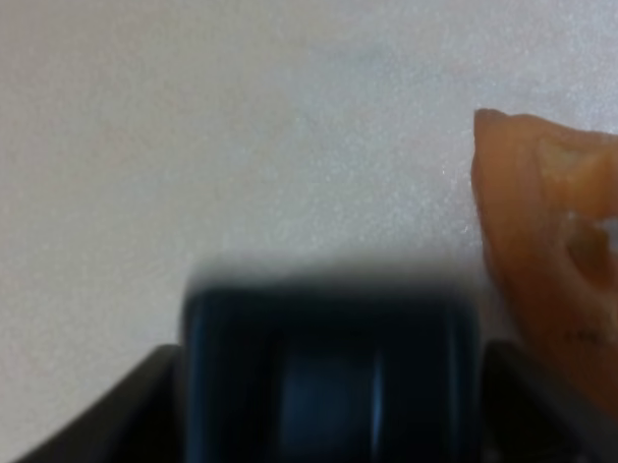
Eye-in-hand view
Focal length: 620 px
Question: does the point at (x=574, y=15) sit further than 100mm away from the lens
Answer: Yes.

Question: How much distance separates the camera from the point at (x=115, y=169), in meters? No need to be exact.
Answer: 0.17m.

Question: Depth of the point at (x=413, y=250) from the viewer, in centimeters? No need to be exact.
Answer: 18cm.

